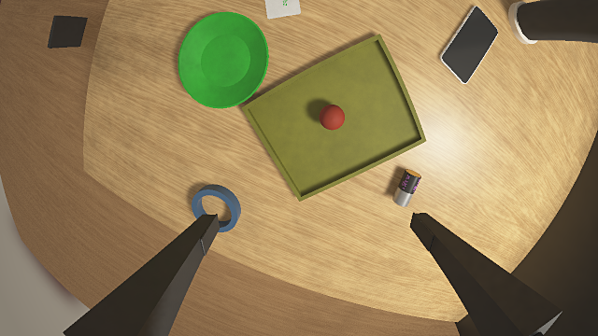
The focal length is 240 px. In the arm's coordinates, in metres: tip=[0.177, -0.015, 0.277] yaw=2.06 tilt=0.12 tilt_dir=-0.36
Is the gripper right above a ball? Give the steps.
Ball: at (332, 117)
Where the gripper would land: (319, 120)
Error right in the picture ≈ 0.018 m
Error up in the picture ≈ 0.013 m
Picture right, in the arm's axes = (cos(yaw), sin(yaw)) = (cos(2.06), sin(2.06)) = (-0.470, 0.883)
Picture up, in the arm's axes = (-sin(yaw), cos(yaw)) = (-0.883, -0.470)
Move = error right × picture right + error up × picture up = 0.018 × (-0.470, 0.883) + 0.013 × (-0.883, -0.470) = (-0.020, 0.010) m
Target = tip + move = (0.177, -0.015) + (-0.020, 0.010) = (0.157, -0.005) m
Distance to move = √((-0.020)² + 0.010²) = 0.022 m
Lined up (within 0.02 m)? 0.022 ≥ 0.02, so no
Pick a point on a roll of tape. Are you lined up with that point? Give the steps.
Roll of tape: at (225, 196)
Where the gripper would land: (319, 120)
Error right in the picture ≈ -0.168 m
Error up in the picture ≈ -0.139 m
Picture right, in the arm's axes = (cos(yaw), sin(yaw)) = (cos(2.06), sin(2.06)) = (-0.470, 0.883)
Picture up, in the arm's axes = (-sin(yaw), cos(yaw)) = (-0.883, -0.470)
Move = error right × picture right + error up × picture up = -0.168 × (-0.470, 0.883) + (-0.139) × (-0.883, -0.470) = (0.202, -0.083) m
Target = tip + move = (0.177, -0.015) + (0.202, -0.083) = (0.379, -0.098) m
Distance to move = √(0.202² + (-0.083)²) = 0.218 m
Lined up (within 0.02 m)? 0.218 ≥ 0.02, so no
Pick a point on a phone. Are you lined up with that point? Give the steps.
Phone: at (469, 45)
Where the gripper would land: (319, 120)
Error right in the picture ≈ 0.262 m
Error up in the picture ≈ 0.158 m
Picture right, in the arm's axes = (cos(yaw), sin(yaw)) = (cos(2.06), sin(2.06)) = (-0.470, 0.883)
Picture up, in the arm's axes = (-sin(yaw), cos(yaw)) = (-0.883, -0.470)
Move = error right × picture right + error up × picture up = 0.262 × (-0.470, 0.883) + 0.158 × (-0.883, -0.470) = (-0.263, 0.157) m
Target = tip + move = (0.177, -0.015) + (-0.263, 0.157) = (-0.086, 0.142) m
Distance to move = √((-0.263)² + 0.157²) = 0.306 m
Lined up (within 0.02 m)? 0.306 ≥ 0.02, so no
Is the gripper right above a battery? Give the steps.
Battery: at (406, 188)
Where the gripper would land: (319, 120)
Error right in the picture ≈ 0.157 m
Error up in the picture ≈ -0.104 m
Picture right, in the arm's axes = (cos(yaw), sin(yaw)) = (cos(2.06), sin(2.06)) = (-0.470, 0.883)
Picture up, in the arm's axes = (-sin(yaw), cos(yaw)) = (-0.883, -0.470)
Move = error right × picture right + error up × picture up = 0.157 × (-0.470, 0.883) + (-0.104) × (-0.883, -0.470) = (0.018, 0.188) m
Target = tip + move = (0.177, -0.015) + (0.018, 0.188) = (0.195, 0.173) m
Distance to move = √(0.018² + 0.188²) = 0.189 m
Lined up (within 0.02 m)? 0.189 ≥ 0.02, so no
